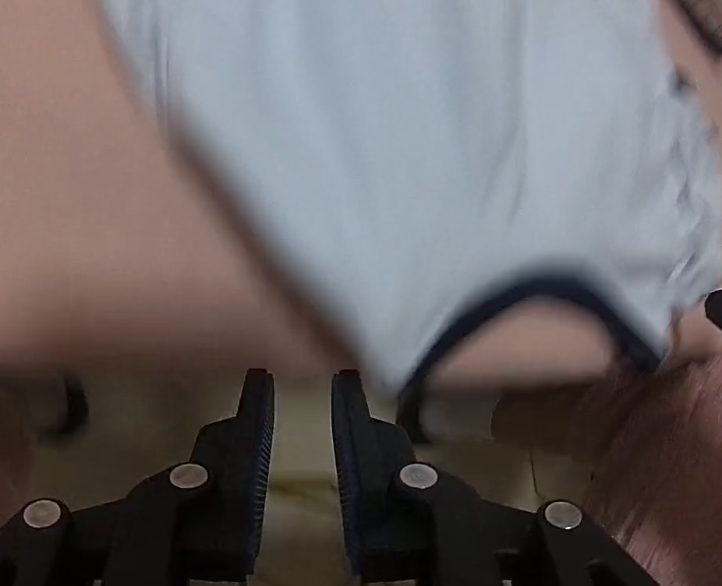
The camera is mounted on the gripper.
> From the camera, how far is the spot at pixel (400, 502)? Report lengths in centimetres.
8.0 centimetres
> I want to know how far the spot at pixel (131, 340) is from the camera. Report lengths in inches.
5.9 inches
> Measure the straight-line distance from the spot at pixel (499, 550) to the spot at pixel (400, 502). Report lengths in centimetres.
2.0 centimetres
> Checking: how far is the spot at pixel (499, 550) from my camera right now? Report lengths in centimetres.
7.0 centimetres
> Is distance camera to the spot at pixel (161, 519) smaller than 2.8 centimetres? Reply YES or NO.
NO
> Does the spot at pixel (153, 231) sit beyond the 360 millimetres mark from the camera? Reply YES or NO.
NO
